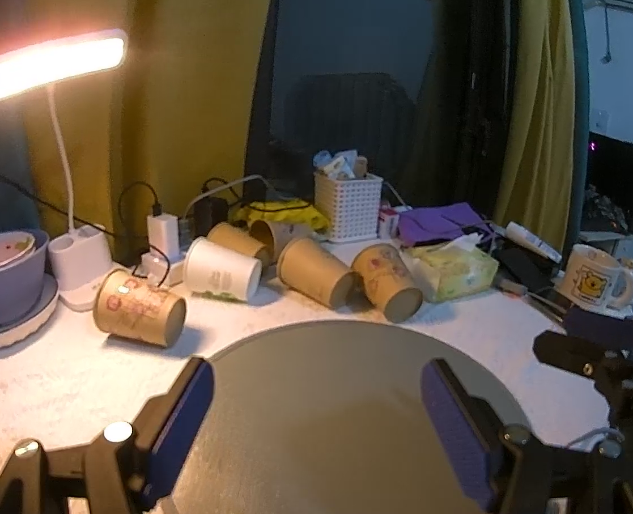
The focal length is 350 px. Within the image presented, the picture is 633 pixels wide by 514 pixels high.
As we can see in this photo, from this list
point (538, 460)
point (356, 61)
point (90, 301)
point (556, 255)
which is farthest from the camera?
point (356, 61)

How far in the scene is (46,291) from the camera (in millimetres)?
342

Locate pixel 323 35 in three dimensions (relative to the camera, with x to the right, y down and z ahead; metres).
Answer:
(0.017, -0.505, 0.677)

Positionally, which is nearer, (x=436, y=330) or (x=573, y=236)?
(x=436, y=330)

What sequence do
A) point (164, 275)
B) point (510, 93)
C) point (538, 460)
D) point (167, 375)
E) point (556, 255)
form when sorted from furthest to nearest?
1. point (510, 93)
2. point (556, 255)
3. point (164, 275)
4. point (167, 375)
5. point (538, 460)

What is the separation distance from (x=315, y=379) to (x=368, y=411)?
0.059 metres

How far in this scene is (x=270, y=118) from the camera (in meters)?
0.616

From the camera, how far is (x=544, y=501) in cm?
4.6

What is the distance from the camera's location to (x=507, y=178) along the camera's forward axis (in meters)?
1.030

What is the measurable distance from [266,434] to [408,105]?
1043mm

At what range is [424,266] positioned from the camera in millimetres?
452

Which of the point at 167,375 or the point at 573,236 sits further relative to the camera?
the point at 573,236

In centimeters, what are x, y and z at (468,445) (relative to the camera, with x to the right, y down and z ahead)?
(4.0, 4.9, 7.5)

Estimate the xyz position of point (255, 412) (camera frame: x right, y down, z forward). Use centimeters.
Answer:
(-5.0, 12.5, 25.7)

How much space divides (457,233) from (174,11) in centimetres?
60.5

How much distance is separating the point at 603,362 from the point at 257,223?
18.59 inches

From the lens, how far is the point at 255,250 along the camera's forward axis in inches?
17.89

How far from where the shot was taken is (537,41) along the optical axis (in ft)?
2.669

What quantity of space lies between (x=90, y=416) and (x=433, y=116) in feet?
4.181

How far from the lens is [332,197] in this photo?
598mm

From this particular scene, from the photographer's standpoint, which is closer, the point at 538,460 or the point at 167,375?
the point at 538,460

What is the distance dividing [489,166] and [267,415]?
1.123 metres

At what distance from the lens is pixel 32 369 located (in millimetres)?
248
